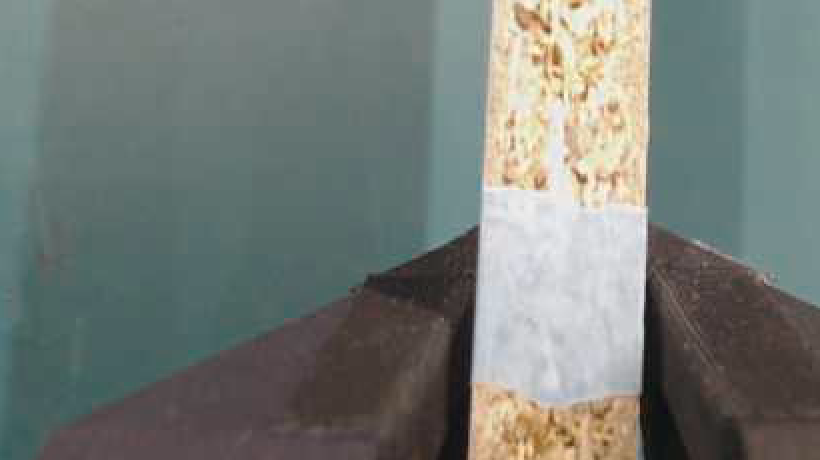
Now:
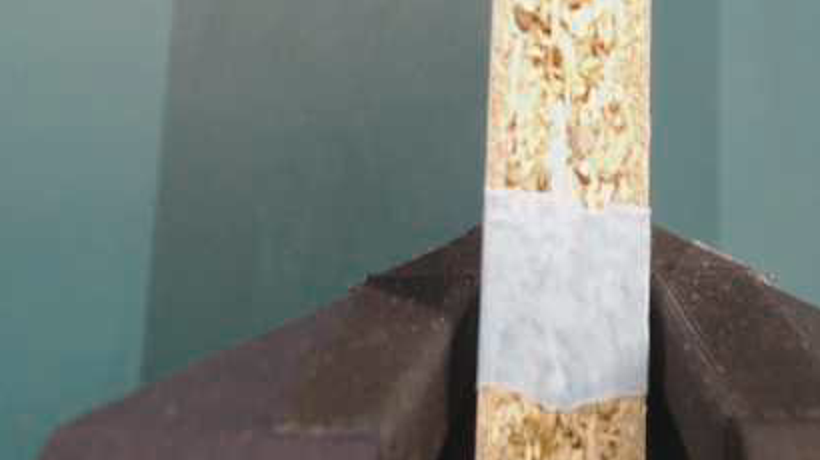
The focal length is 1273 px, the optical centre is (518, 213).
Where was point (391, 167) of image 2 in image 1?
hidden
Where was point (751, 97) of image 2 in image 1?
[781, 105]
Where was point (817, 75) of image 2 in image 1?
out of view
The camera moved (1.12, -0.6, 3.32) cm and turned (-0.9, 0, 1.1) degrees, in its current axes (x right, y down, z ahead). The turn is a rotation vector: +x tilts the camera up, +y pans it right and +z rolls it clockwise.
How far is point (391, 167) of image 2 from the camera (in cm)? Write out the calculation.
Match in image 1: hidden, so can't triangulate
Depth ≈ 18.3 cm
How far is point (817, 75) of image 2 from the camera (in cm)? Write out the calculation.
Match in image 1: out of view, so can't triangulate
Depth ≈ 18.9 cm
